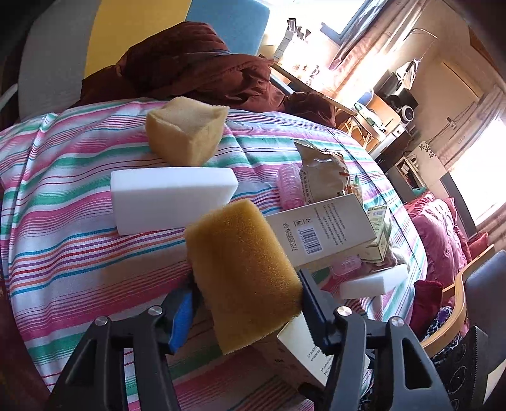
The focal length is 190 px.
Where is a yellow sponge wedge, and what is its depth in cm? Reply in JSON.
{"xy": [250, 286], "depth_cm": 9.1}
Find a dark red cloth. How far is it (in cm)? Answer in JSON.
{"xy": [185, 60], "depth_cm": 21.2}
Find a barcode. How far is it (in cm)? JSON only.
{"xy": [308, 236], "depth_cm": 15.1}
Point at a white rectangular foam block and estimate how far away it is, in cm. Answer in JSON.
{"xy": [155, 199], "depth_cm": 12.2}
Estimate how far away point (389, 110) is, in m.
1.396
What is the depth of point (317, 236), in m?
0.150
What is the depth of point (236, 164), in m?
0.243
